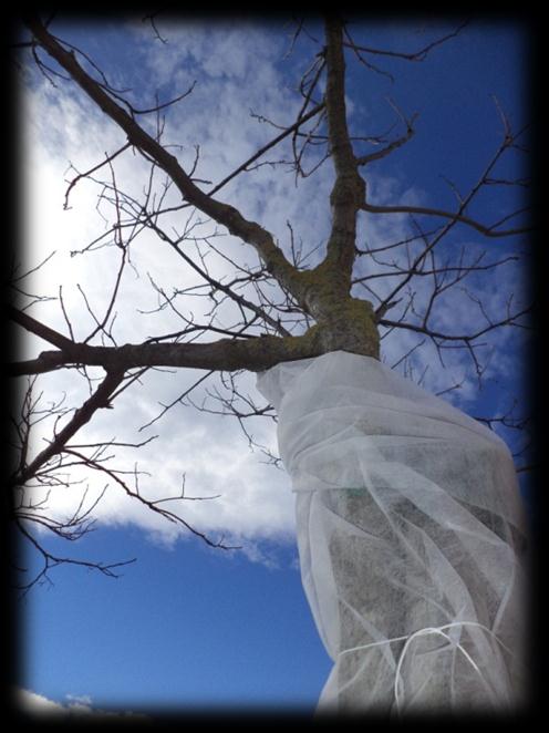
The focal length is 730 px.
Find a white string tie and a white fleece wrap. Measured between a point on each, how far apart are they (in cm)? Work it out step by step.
White string tie: at (427, 632), depth ≈ 129.5 cm
White fleece wrap: at (401, 537), depth ≈ 141.5 cm
Offset across the image ≈ 14.3 cm
Depth offset = 141.5 - 129.5 = 12.0 cm
Straight-line distance = √(offset across the image² + depth offset²) = √(14.3² + 12.0²) = 18.7 cm
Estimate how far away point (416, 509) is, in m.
1.44
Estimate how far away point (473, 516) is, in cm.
142.8
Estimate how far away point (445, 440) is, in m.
1.54
